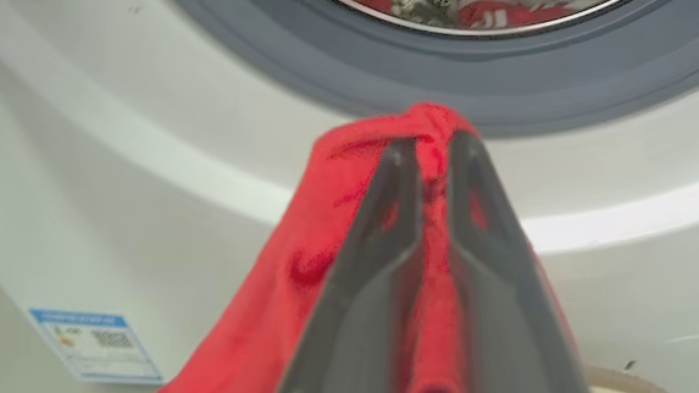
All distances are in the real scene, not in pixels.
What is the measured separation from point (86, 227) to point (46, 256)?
50 millimetres

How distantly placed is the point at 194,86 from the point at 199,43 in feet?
0.087

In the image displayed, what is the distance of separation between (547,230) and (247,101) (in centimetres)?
18.7

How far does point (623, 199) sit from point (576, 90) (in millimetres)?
87

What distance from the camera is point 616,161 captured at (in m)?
0.315

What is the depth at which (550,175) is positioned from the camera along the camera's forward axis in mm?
329

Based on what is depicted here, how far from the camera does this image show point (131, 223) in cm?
37.5

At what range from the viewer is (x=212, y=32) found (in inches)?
11.22

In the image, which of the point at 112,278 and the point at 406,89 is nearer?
the point at 406,89

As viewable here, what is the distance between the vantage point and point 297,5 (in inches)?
12.56

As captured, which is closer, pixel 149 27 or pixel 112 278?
pixel 149 27

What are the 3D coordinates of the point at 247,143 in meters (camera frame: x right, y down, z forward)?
(-0.055, -0.030, 0.340)

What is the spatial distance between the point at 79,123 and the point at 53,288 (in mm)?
171

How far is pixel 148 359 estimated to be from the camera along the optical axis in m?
0.512

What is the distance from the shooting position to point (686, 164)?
1.012 ft

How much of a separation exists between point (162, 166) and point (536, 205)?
0.209 meters

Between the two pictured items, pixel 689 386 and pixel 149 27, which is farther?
pixel 689 386

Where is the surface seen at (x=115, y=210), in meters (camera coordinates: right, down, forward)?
(-0.131, 0.006, 0.367)

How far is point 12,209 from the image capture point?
1.244 ft

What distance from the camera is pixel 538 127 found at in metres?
0.304

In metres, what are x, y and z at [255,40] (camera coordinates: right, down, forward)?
(-0.045, -0.074, 0.288)
